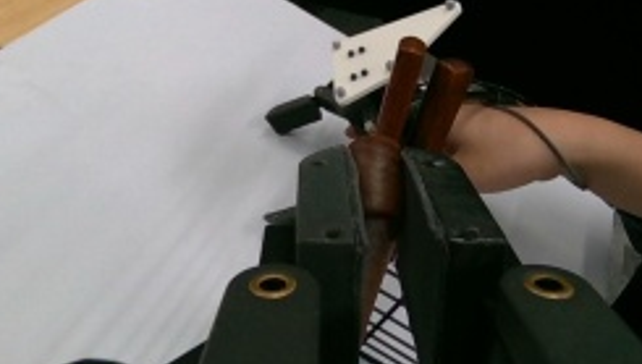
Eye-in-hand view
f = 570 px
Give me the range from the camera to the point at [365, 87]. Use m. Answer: 0.338
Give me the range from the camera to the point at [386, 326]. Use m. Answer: 0.379
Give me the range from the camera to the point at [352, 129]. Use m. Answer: 0.451
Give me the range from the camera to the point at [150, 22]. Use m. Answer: 0.480
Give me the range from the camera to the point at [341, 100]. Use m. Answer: 0.339
